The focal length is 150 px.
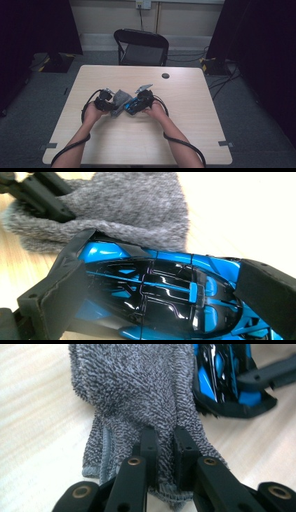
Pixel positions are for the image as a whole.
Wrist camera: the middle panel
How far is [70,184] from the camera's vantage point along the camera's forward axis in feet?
0.433

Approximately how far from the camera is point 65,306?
0.203 feet

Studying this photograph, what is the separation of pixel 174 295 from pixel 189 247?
0.215 feet

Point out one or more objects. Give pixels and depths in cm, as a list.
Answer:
- car (175,259): 10.7 cm
- cloth (132,206): 13.0 cm

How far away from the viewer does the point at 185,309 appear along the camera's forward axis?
8.3 cm

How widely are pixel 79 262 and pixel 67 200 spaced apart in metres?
0.073

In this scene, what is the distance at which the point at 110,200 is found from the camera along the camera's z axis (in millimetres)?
129

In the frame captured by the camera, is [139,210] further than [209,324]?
Yes

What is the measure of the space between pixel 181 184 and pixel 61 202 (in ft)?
0.429

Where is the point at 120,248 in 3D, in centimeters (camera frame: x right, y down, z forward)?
(-1.9, -0.5, 10.7)

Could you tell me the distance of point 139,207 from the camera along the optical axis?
0.130 metres

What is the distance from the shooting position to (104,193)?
0.128 meters

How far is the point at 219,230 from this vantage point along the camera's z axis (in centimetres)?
14.7

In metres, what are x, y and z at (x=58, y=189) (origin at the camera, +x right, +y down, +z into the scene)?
(-0.071, -0.053, 0.121)

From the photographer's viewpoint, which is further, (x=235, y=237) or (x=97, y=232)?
(x=235, y=237)

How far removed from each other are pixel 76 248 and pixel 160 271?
5.8 centimetres

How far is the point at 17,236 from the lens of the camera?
153 mm

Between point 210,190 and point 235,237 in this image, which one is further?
point 210,190
